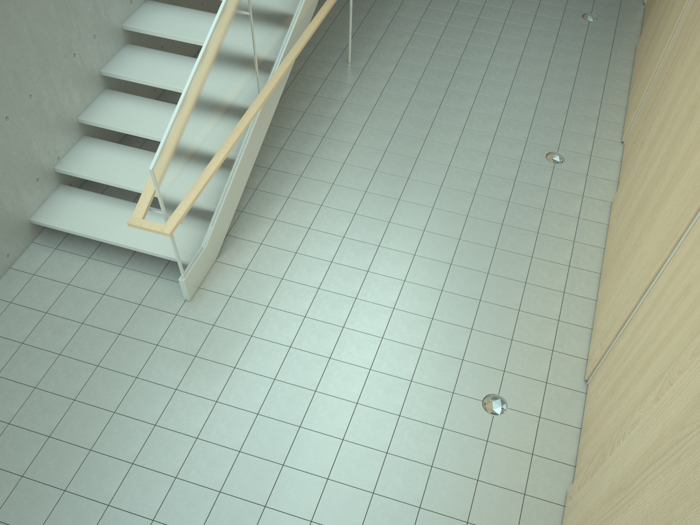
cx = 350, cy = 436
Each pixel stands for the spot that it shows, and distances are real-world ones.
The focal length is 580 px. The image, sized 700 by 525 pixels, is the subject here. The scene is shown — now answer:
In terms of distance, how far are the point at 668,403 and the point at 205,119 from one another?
360 cm

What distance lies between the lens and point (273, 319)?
4.61m

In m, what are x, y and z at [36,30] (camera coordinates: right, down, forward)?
(-2.38, -3.08, 4.41)

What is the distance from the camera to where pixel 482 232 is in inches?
204

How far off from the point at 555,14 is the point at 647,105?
2.89 meters

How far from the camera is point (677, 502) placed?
224 cm

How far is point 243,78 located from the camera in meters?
4.52

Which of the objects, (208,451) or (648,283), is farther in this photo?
(208,451)

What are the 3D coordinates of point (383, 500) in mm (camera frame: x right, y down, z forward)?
(221, 428, 3863)

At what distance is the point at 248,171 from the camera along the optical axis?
503cm

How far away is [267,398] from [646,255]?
2.70 meters

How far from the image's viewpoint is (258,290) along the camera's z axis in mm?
4761

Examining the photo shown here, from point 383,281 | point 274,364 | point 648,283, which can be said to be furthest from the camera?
point 383,281

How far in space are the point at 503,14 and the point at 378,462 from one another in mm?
6404

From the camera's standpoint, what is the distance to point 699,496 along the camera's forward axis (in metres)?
2.08

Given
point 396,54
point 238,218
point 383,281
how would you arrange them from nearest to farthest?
point 383,281 → point 238,218 → point 396,54

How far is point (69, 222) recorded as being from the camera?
15.9ft

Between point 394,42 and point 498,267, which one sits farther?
point 394,42

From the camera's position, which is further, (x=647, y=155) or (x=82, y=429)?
(x=647, y=155)

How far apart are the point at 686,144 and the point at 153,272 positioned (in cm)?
393

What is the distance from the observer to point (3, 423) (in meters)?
4.08

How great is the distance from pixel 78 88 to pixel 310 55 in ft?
9.07

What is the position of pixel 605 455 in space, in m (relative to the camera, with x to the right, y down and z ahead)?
(1.46, 0.11, 3.32)
